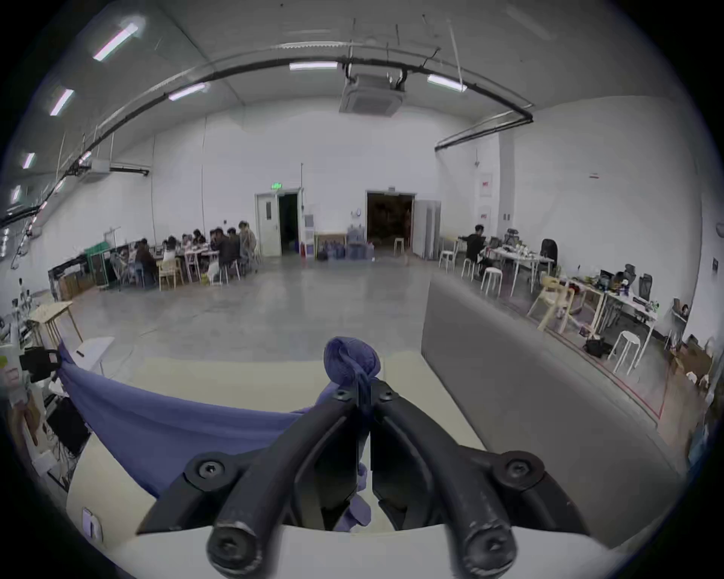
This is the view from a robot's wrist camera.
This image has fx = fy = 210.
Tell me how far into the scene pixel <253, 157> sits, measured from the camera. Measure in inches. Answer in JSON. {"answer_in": 208.6}
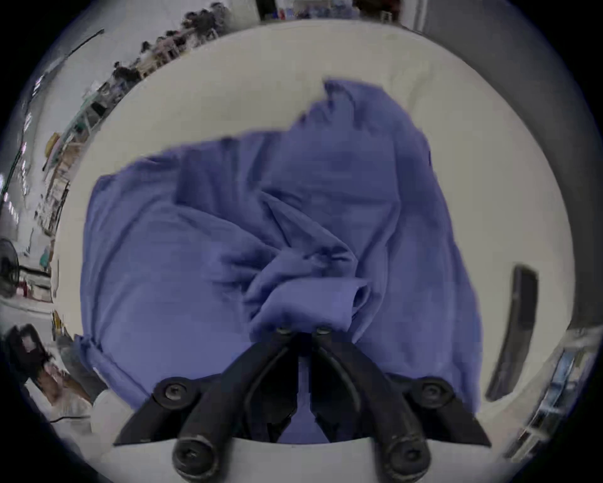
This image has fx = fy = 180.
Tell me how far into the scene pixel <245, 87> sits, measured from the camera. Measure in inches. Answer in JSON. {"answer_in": 7.5}
